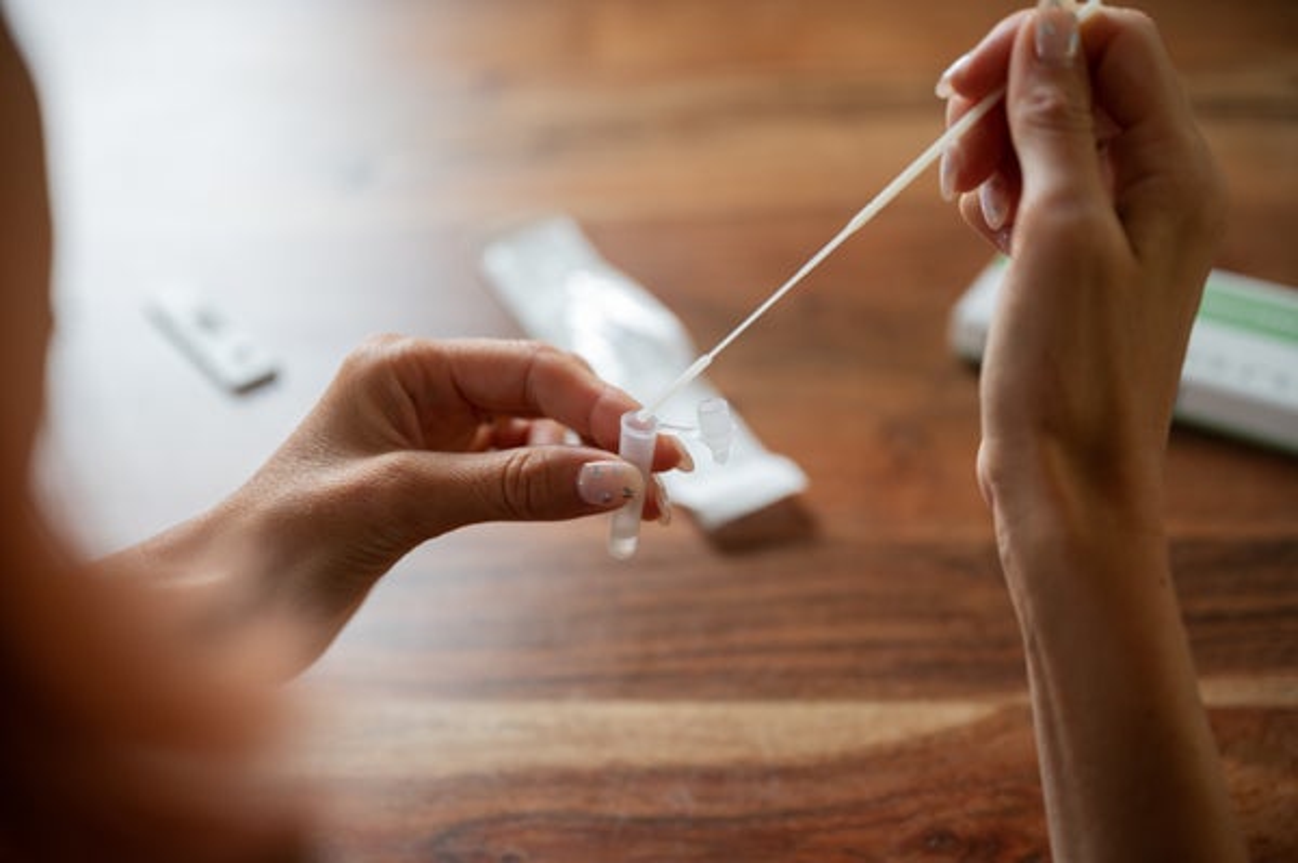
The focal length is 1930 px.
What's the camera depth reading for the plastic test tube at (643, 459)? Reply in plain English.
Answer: 24.2 in or so.
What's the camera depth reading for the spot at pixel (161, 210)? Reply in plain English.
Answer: 35.4 in or so.
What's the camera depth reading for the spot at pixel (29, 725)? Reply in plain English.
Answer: 21.1 in or so.
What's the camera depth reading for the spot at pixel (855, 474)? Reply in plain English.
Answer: 29.2 in or so.
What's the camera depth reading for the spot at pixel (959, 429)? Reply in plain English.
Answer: 29.7 in or so.
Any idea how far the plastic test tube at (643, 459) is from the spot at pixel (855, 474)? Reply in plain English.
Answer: 6.0 in
